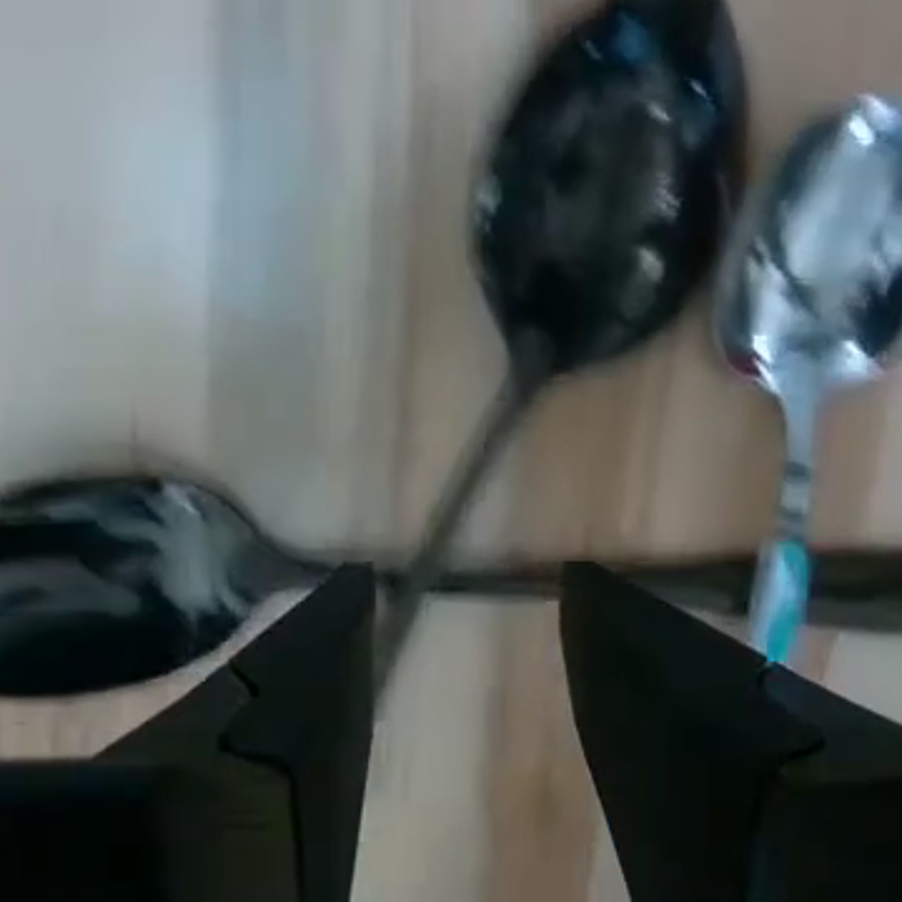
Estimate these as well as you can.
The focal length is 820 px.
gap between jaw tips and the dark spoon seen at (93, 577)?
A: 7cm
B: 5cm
A: 7cm

